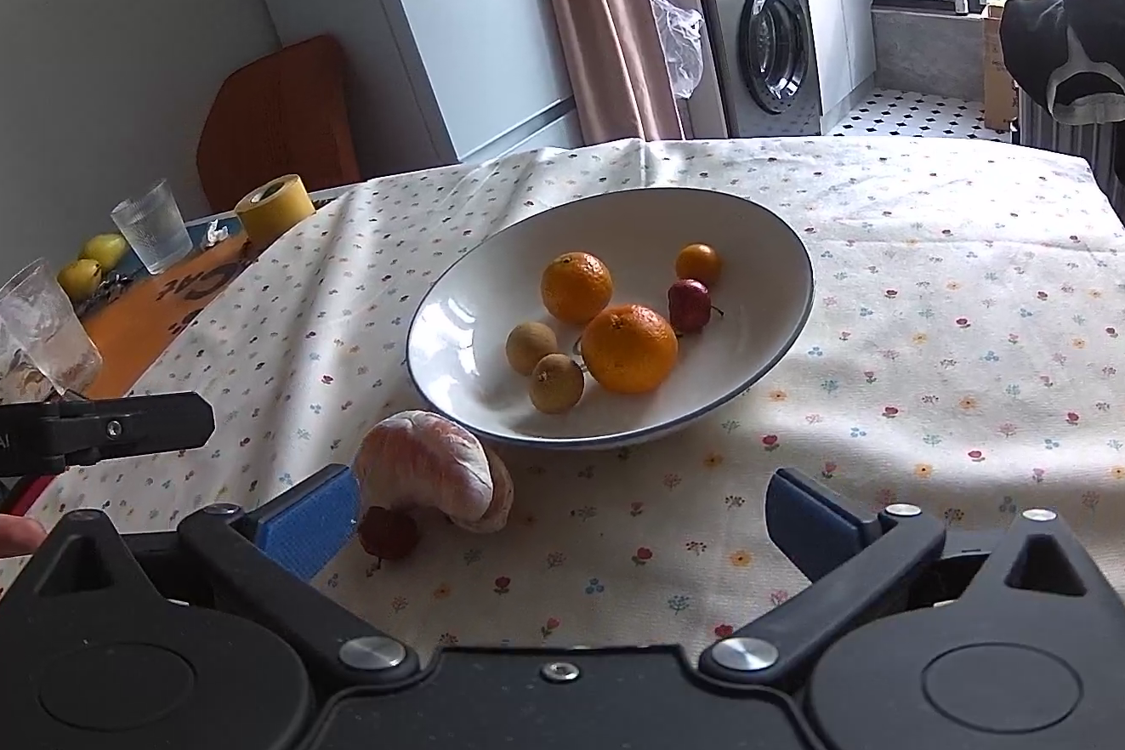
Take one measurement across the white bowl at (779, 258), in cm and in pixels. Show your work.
Physical size: about 20.1 cm
Opposite edges: (415, 384), (808, 257)
Size in the image = sqrt((808 - 415)^2 + (384 - 257)^2) = 413 px
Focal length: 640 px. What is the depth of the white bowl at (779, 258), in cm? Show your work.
Depth = focal length * physical size / size in the image = 640 * 20.1 / 413 = 31.1 cm
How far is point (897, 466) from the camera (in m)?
0.22
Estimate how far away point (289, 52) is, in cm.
117.5
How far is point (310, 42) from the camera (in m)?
1.15
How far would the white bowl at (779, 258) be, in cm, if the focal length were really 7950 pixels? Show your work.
Depth = focal length * physical size / size in the image = 7950 * 20.1 / 413 = 386.9 cm
